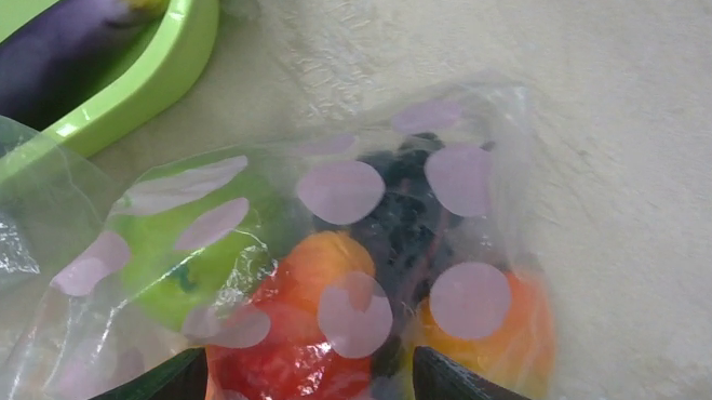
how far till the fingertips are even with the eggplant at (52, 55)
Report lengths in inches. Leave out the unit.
5.6
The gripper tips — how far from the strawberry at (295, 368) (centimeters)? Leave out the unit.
1.3
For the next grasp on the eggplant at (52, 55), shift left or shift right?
left
